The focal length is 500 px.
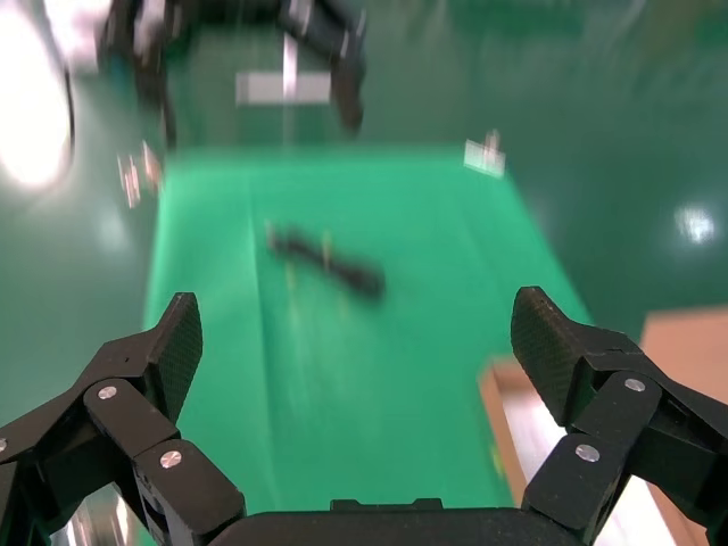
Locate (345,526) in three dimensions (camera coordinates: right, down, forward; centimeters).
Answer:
(-0.3, 3.4, 6.6)

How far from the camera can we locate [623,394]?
0.100 metres

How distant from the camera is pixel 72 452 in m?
0.087

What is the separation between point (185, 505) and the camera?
0.070 m

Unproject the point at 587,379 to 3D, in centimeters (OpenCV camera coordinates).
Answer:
(4.9, 2.3, 11.3)

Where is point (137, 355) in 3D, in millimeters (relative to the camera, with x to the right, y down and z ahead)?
(-52, 19, 109)

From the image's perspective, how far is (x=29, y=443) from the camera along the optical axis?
82mm

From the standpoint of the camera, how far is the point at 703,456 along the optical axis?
9.5 cm

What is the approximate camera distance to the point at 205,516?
0.225 feet

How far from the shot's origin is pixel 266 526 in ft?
0.218

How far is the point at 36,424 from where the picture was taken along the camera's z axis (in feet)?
0.287

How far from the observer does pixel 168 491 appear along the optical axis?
0.072m
